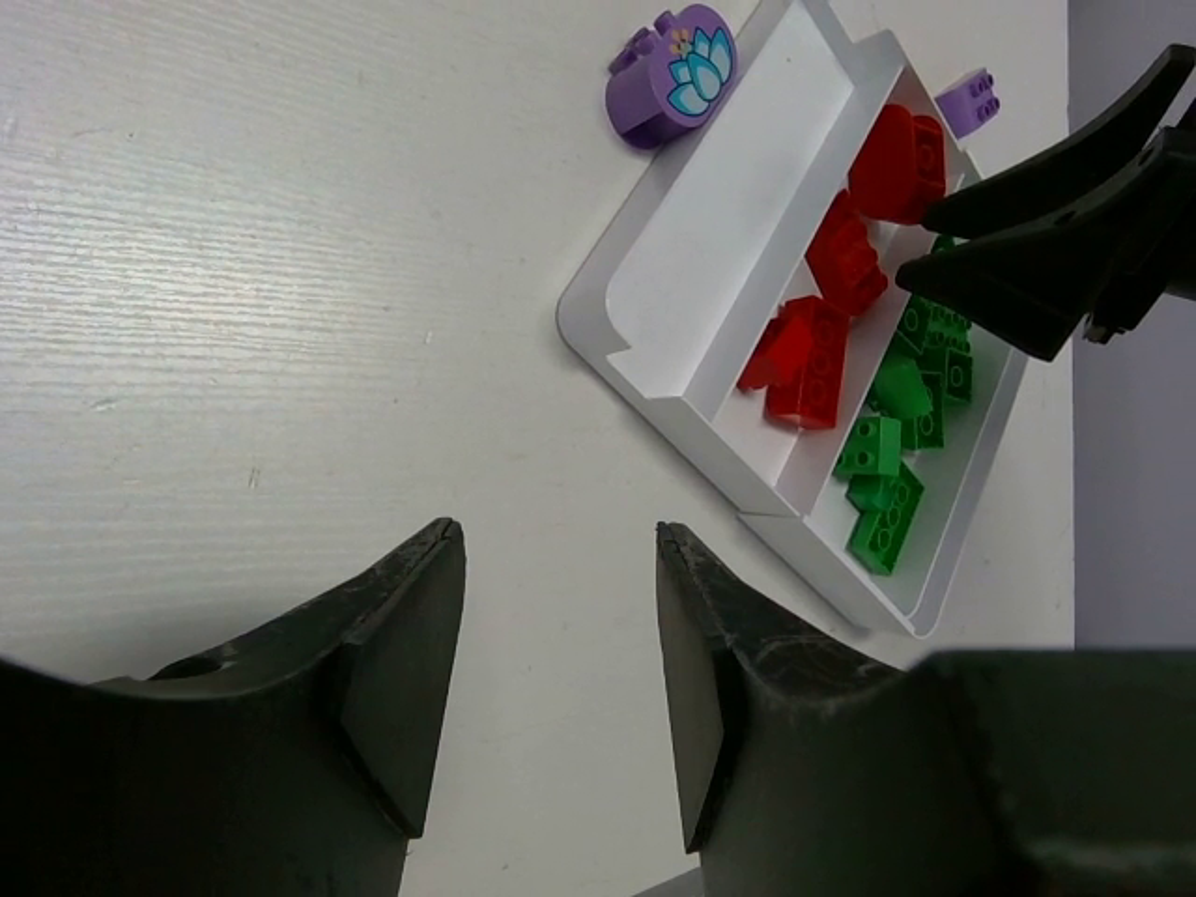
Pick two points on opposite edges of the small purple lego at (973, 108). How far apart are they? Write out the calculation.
Physical span ≈ 3.4 cm
Edge pixels: (956, 83), (984, 123)
Apparent span = √((984 - 956)² + (123 - 83)²) = 49 px
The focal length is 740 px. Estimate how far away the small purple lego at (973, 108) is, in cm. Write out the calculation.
Distance = focal length × physical span / apparent span = 740 × 3.4 / 49 = 51.3 cm
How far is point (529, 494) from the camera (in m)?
0.312
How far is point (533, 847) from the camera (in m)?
0.313
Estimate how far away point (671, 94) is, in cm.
31.7
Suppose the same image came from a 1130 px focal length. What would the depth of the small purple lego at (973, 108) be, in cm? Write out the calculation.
Distance = focal length × physical span / apparent span = 1130 × 3.4 / 49 = 78.4 cm
